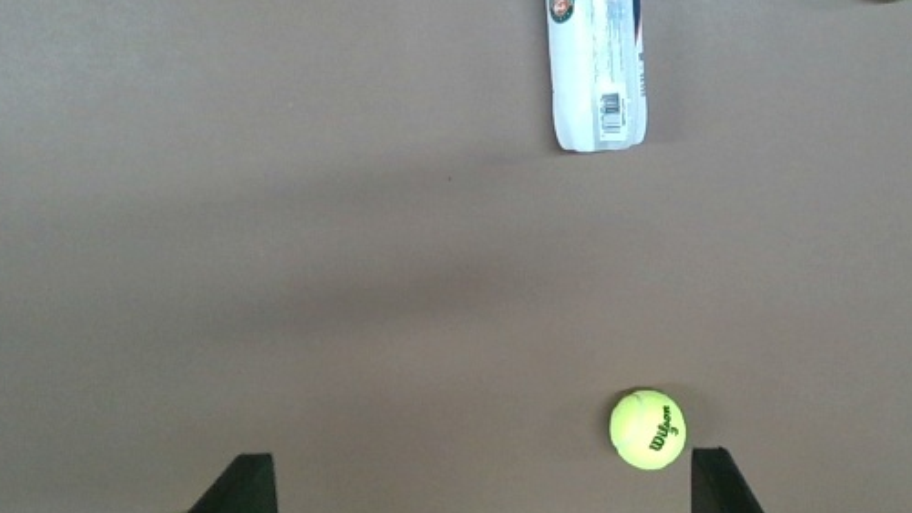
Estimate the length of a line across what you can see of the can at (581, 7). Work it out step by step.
Physical size ≈ 7.2 cm
Edge pixels: (545, 10), (640, 4)
Size in pixels = sqrt((640 - 545)^2 + (10 - 4)^2) = 95 px
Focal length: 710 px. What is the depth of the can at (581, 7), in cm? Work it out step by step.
Distance from the camera = focal length * physical size / size in pixels = 710 * 7.2 / 95 = 53.8 cm
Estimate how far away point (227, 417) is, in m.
0.686
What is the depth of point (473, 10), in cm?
59.4
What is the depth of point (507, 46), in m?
0.600
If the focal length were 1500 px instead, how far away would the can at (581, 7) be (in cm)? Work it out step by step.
Distance from the camera = focal length * physical size / size in pixels = 1500 * 7.2 / 95 = 113.7 cm
